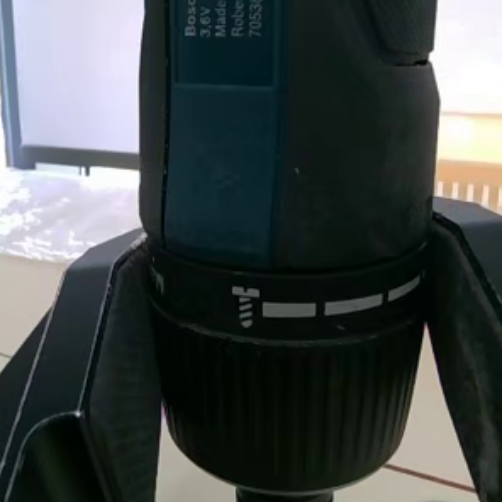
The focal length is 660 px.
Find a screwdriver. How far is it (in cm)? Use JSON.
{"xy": [292, 50], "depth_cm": 7.1}
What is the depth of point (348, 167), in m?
0.074
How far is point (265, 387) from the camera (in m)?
0.083
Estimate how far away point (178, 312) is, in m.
0.085
